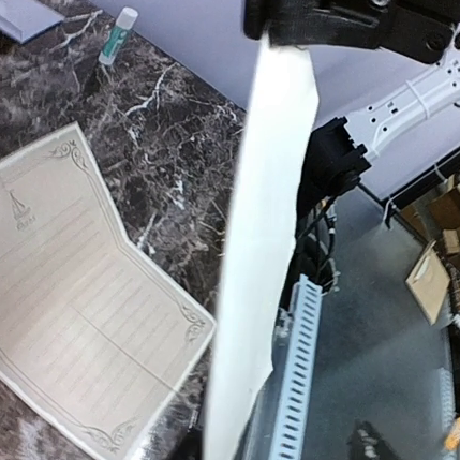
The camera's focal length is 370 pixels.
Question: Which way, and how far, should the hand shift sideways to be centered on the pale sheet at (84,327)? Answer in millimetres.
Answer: left: 163 millimetres

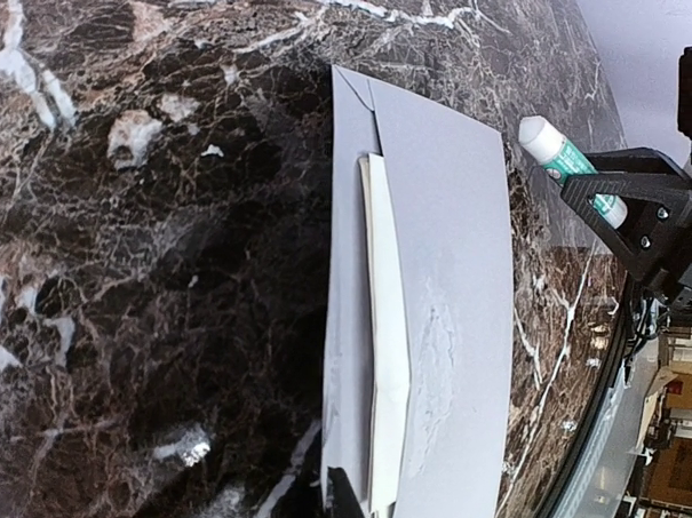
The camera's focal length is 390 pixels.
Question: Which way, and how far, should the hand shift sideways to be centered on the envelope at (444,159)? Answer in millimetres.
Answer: right: 52 millimetres

